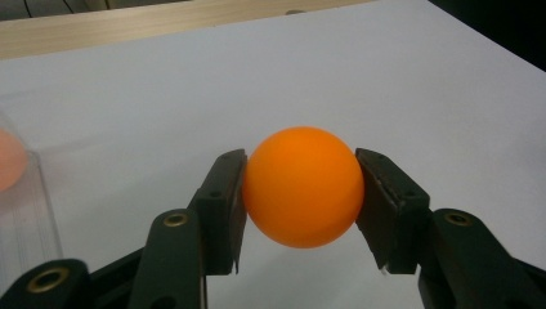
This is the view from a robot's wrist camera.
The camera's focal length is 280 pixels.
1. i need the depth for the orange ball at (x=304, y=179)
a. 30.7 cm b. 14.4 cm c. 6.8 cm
c
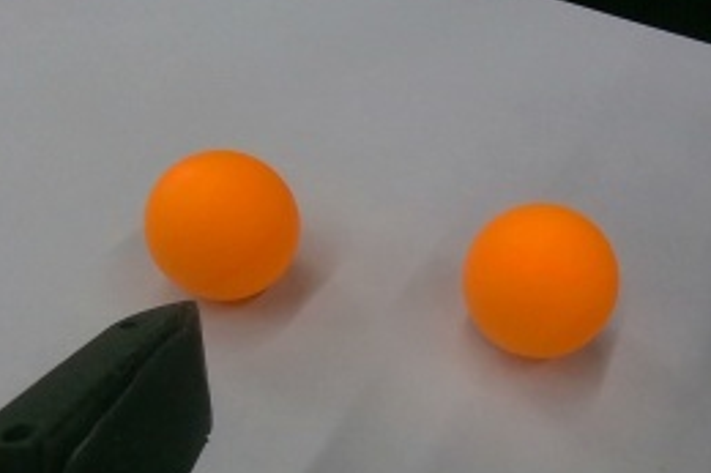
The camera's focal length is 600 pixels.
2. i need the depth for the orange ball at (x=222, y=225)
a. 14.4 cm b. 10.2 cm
a
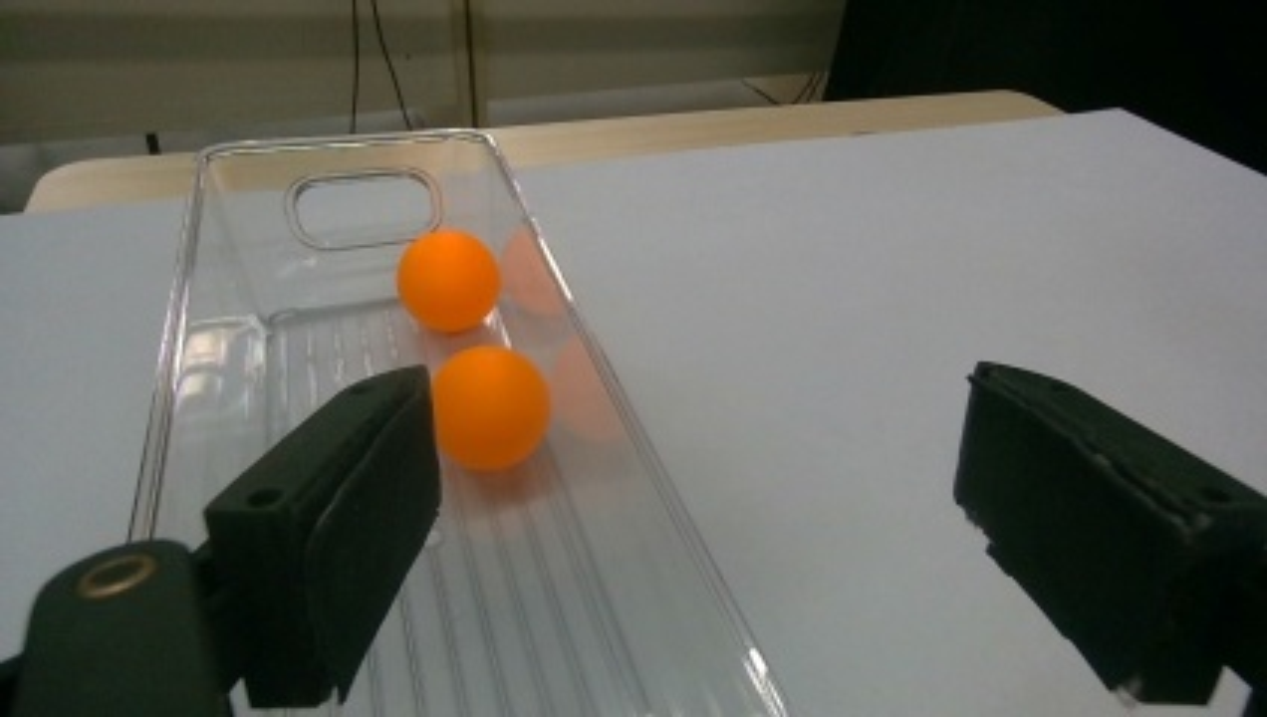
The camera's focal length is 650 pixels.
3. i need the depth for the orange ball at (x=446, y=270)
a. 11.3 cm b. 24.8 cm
b
